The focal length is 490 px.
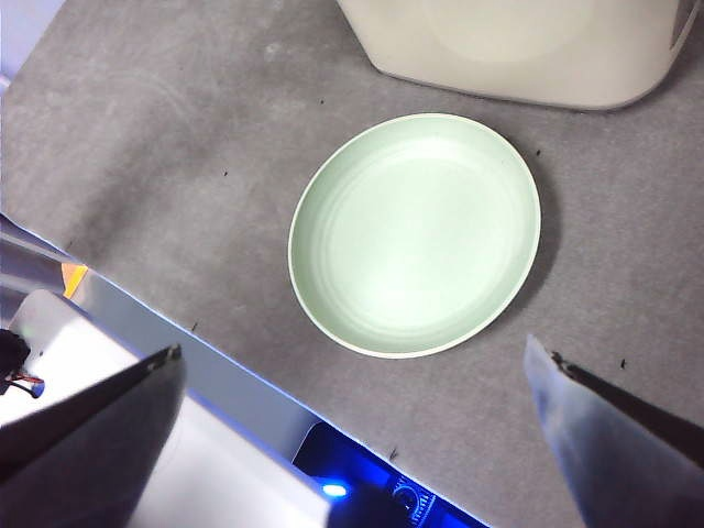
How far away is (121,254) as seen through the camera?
526mm

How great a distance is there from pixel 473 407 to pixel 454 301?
0.076 m

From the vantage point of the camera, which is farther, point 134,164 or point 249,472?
point 134,164

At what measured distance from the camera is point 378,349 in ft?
1.190

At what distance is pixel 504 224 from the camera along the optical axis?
1.218 feet

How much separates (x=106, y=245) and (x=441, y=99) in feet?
1.256

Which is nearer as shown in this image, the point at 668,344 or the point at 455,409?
the point at 668,344

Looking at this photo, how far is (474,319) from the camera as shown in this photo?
34.9 cm

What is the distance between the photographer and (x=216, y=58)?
1.873ft

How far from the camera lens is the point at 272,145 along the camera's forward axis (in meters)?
0.492

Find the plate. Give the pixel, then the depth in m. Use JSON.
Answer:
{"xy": [418, 235], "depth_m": 0.396}

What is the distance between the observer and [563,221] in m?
0.357

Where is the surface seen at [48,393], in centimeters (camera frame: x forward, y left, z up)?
(50.4, 31.5, -13.2)

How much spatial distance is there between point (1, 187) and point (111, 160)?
0.651ft

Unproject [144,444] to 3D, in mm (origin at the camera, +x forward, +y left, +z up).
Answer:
(108, 47, -39)

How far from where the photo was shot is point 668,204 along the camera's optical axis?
33.3cm

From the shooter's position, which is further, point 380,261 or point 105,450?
point 380,261

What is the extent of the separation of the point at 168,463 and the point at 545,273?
0.342 meters
